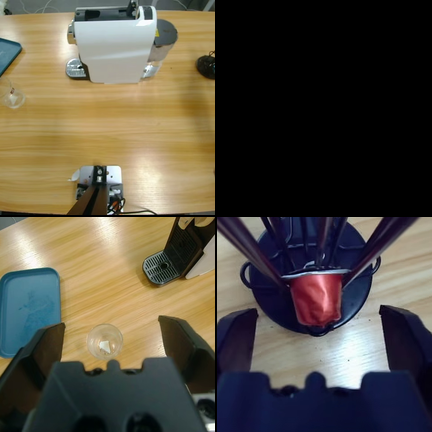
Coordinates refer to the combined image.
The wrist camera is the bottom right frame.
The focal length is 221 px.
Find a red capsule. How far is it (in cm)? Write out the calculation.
Location: (317, 297)
Edge pixels: (315, 270), (315, 326)
Span in the image = 326 - 270 = 56 px
Actual span ≈ 2.7 cm
Depth = focal length · actual span / span in the image = 221 · 2.7 / 56 = 10.7 cm
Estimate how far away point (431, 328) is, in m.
0.206
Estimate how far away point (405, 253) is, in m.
0.205
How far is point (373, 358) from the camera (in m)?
0.206
